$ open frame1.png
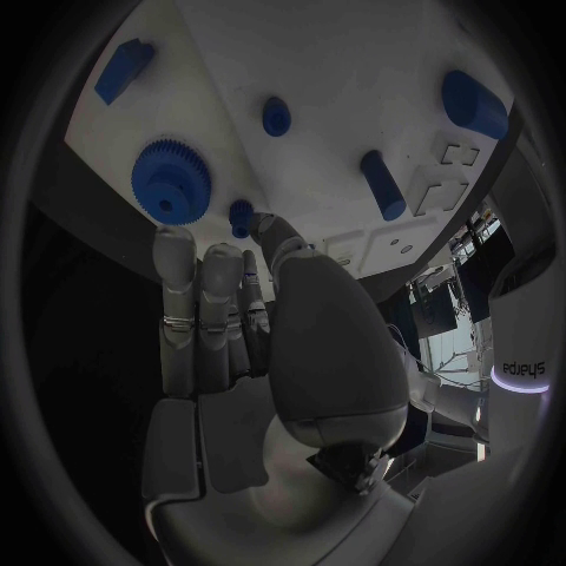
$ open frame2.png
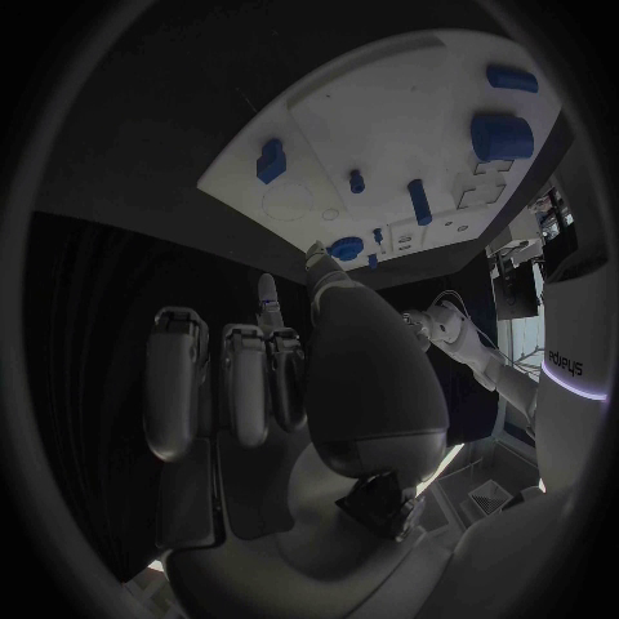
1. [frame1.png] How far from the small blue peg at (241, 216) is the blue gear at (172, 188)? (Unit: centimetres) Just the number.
6
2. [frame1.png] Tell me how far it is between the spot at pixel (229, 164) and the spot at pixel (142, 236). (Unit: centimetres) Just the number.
13
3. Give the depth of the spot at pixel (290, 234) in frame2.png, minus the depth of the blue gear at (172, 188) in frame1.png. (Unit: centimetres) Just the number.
18
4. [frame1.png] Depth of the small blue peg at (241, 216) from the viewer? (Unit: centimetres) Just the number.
12
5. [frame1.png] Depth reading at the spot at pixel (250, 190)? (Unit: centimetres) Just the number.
12
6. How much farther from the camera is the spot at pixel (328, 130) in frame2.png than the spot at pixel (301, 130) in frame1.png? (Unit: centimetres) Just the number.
3
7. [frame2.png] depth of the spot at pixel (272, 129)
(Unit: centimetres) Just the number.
11
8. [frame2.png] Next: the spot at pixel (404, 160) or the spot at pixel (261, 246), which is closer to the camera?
spot at pixel (404, 160)
